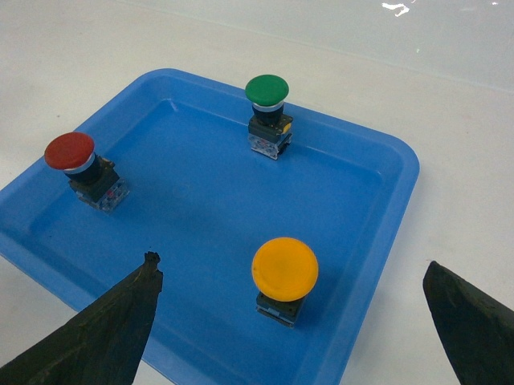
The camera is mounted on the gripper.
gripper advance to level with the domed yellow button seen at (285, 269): 6.3 centimeters
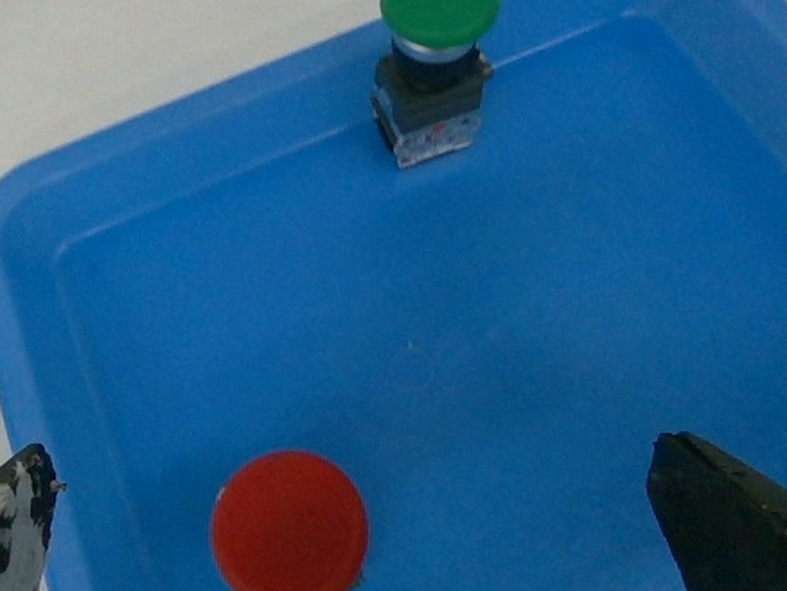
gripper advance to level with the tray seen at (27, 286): 16.1 centimeters
